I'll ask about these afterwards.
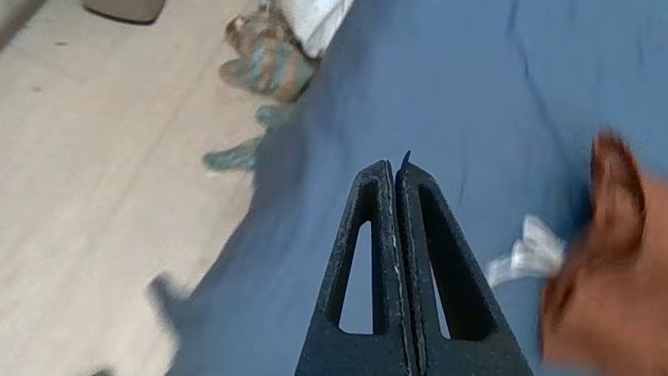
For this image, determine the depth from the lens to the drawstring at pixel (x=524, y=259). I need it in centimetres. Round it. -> 53 cm.
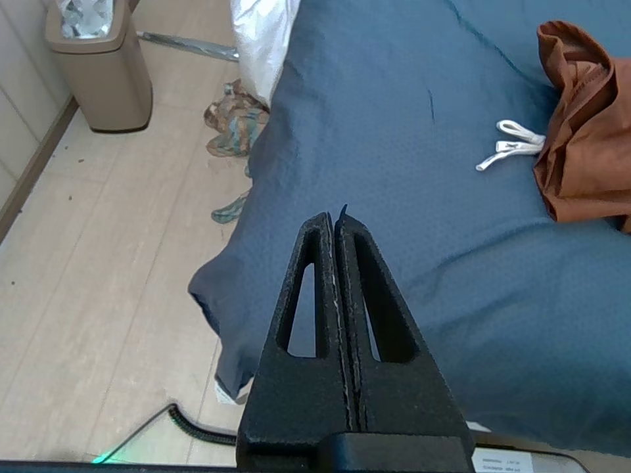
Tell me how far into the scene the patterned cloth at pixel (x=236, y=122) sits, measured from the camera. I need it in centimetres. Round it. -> 120 cm.
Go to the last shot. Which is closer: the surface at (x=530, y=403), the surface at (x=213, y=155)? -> The surface at (x=530, y=403).
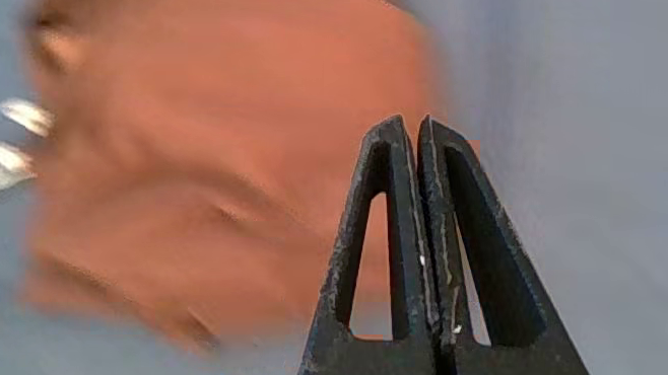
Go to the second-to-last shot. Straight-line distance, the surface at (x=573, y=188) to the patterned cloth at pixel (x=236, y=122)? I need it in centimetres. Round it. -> 94 cm.
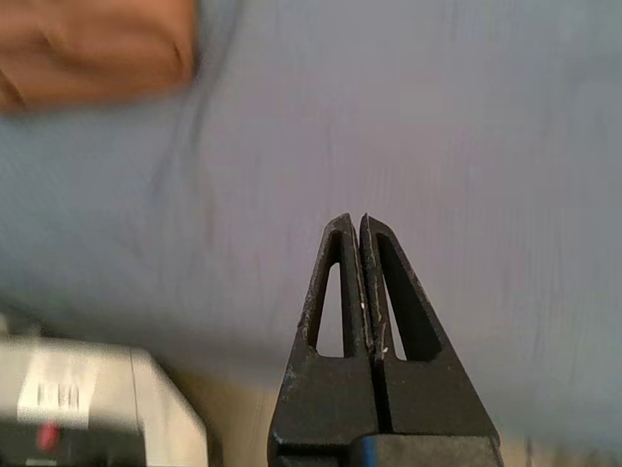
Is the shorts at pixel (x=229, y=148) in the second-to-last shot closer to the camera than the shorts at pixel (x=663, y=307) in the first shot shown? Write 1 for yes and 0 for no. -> 1
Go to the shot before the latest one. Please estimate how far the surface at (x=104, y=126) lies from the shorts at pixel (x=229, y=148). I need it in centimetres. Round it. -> 8 cm.
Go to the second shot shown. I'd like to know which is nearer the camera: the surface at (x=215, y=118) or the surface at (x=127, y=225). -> The surface at (x=127, y=225).
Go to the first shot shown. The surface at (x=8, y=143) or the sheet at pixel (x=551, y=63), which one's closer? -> The sheet at pixel (x=551, y=63).
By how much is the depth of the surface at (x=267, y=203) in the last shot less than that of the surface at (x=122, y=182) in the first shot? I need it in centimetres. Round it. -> 70 cm.
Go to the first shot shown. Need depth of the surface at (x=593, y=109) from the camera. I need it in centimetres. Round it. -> 63 cm.
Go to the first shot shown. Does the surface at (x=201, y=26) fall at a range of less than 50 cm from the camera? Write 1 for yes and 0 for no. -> 0
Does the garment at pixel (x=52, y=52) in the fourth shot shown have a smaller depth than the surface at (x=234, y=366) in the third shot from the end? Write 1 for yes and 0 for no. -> 1
